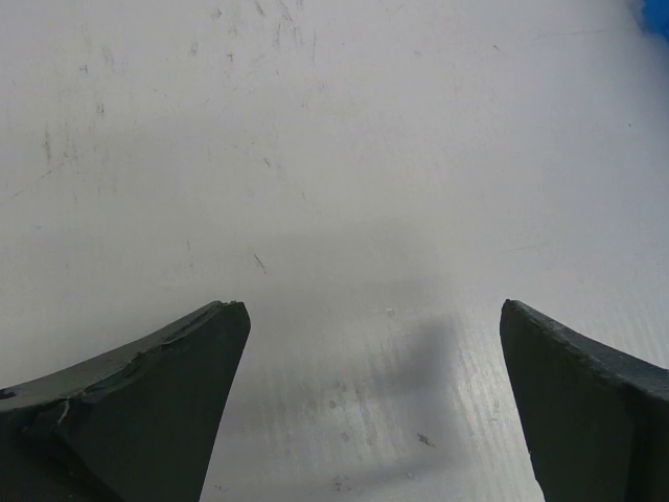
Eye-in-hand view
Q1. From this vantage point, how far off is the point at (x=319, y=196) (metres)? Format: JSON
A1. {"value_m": 0.204}

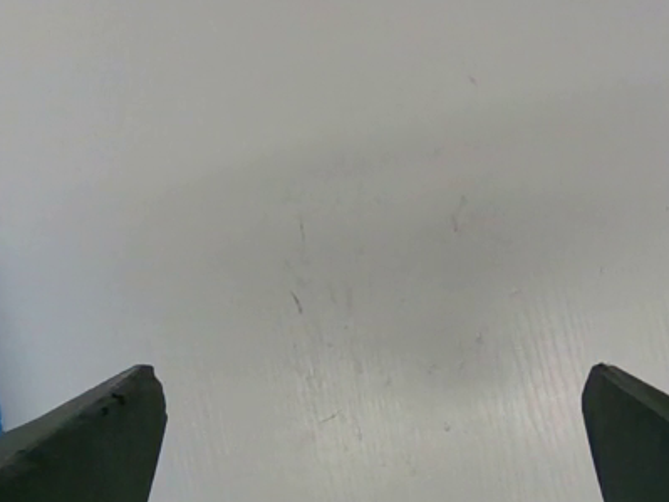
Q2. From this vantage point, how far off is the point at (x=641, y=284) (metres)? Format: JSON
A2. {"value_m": 0.392}

